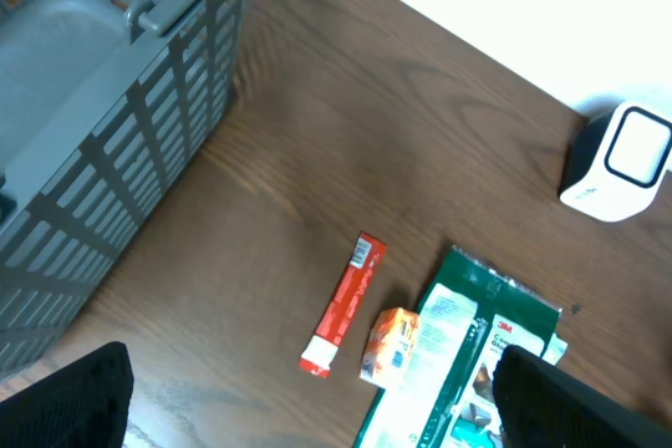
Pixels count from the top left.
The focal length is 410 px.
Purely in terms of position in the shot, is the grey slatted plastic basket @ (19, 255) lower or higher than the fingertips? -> higher
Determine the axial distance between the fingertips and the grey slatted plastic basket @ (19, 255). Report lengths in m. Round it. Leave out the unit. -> 0.10
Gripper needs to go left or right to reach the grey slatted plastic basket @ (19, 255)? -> left
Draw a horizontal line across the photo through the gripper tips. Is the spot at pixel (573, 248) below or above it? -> above
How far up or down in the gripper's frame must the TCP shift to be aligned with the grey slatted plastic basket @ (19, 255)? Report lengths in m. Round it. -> 0.03 down
